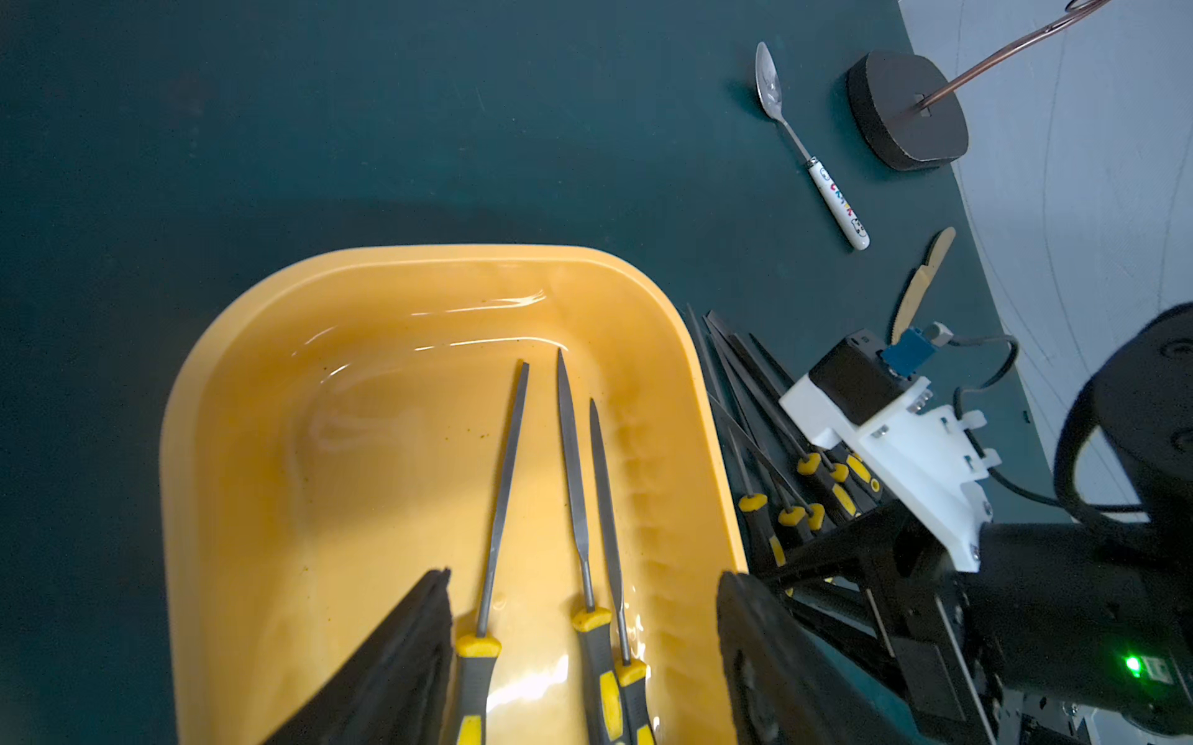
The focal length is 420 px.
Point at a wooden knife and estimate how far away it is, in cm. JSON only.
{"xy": [926, 272], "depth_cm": 40.5}
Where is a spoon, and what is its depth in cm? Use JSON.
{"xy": [764, 66], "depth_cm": 33.7}
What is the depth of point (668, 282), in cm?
26.0
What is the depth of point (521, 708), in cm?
17.1
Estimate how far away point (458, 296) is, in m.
0.164
